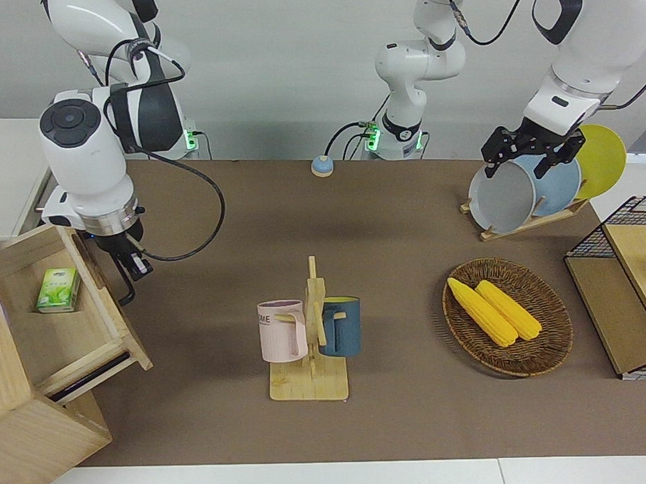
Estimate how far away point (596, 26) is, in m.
0.52
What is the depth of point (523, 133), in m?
0.68
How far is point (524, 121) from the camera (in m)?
0.68
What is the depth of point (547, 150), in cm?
69.6
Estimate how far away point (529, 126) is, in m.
0.66
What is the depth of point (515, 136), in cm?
68.9
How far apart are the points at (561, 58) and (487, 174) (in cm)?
22.4
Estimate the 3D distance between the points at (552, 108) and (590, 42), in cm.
8.6
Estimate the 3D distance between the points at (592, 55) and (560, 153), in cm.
23.0
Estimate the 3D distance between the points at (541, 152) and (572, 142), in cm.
4.7
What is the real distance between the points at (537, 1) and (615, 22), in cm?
14.1
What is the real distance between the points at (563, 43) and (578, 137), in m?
0.18
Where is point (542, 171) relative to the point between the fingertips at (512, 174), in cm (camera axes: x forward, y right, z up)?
-1.8, 4.4, 0.3
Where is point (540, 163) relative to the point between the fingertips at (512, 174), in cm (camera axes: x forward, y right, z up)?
-1.3, 4.4, 1.8
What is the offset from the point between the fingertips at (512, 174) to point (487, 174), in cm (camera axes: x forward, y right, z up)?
-1.2, -5.1, -0.1
